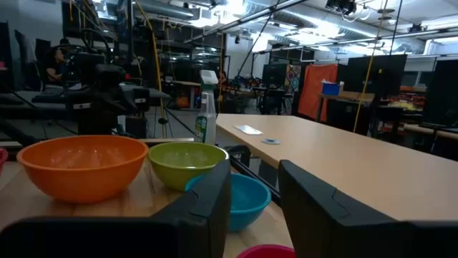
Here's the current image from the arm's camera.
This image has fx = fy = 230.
If this picture were projected onto a screen, which side would the orange bowl at pixel <89, 176> be on for the audience in front: left or right?
A. left
B. right
Answer: A
Which half of a mirrored copy of this photo contains the orange bowl at pixel <89, 176>, right or left?
A. right
B. left
Answer: A
